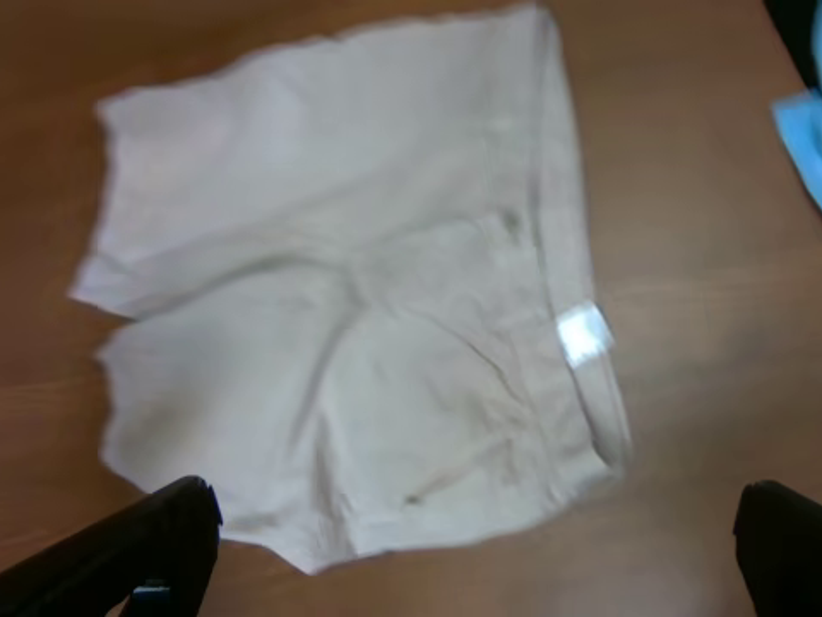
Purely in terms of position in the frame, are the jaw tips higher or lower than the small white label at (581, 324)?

lower

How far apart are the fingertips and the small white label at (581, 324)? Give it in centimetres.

39.6

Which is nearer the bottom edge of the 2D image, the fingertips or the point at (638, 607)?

the point at (638, 607)

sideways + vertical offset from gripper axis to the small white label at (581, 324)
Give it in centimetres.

right by 8.8, down by 14.2

